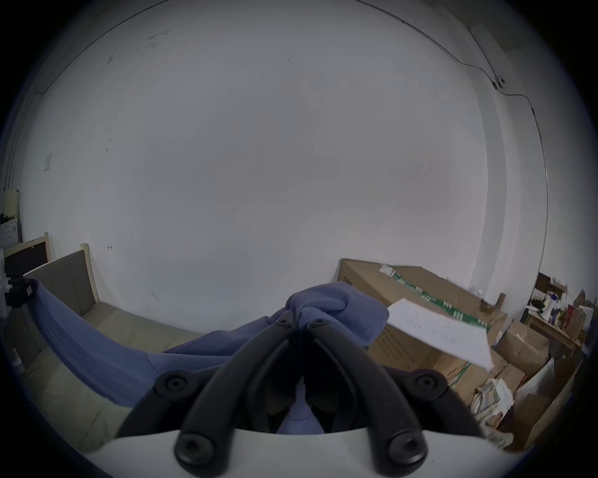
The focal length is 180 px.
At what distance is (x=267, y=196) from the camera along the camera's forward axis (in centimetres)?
69.2

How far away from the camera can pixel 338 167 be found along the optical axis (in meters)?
0.705

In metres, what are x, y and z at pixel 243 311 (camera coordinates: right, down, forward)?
(-0.268, 0.351, 0.782)

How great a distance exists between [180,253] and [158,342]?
0.471 m

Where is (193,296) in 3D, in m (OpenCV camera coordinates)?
(-0.510, 0.277, 0.728)

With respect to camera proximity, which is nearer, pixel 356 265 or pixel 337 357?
pixel 337 357

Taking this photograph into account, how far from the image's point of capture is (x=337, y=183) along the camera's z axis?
0.720m

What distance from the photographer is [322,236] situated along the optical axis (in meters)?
0.762

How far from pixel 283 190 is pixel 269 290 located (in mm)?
445

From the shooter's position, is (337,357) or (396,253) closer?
(337,357)

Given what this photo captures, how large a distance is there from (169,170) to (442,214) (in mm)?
1461

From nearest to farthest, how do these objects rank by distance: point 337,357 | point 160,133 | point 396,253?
1. point 337,357
2. point 160,133
3. point 396,253

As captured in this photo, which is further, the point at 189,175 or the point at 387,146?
the point at 387,146

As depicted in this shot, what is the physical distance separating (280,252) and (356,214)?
0.377 m

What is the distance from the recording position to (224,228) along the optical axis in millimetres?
693

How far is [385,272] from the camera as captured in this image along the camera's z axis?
2.292 feet

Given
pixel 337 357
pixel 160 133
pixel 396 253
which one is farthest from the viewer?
pixel 396 253

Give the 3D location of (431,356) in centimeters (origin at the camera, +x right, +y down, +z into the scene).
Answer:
(27.6, 24.4, 24.4)

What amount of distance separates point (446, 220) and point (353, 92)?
907 mm

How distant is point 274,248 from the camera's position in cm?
74.2

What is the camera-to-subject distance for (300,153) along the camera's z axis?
67.2 cm

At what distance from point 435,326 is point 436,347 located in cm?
7.8

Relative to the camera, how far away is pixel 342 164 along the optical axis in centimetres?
70.4
